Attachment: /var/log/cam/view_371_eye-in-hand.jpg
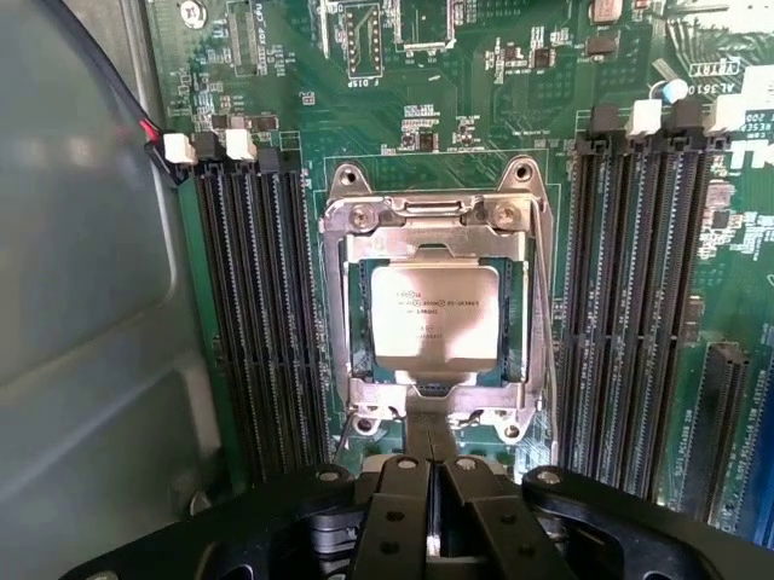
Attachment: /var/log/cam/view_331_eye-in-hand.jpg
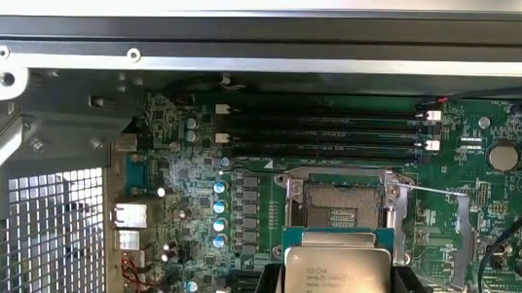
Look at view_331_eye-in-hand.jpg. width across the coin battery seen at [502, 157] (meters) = 0.02
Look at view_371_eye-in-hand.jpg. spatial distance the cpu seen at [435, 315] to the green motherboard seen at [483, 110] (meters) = 0.07
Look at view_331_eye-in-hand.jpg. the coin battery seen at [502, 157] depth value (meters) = 0.27
